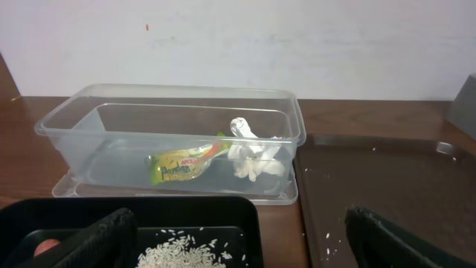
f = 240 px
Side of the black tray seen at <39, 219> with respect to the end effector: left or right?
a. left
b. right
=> a. left
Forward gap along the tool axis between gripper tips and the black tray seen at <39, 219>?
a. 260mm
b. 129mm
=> b. 129mm
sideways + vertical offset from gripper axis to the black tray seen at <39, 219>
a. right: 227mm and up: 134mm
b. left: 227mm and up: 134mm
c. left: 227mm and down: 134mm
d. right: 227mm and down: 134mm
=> c. left: 227mm and down: 134mm
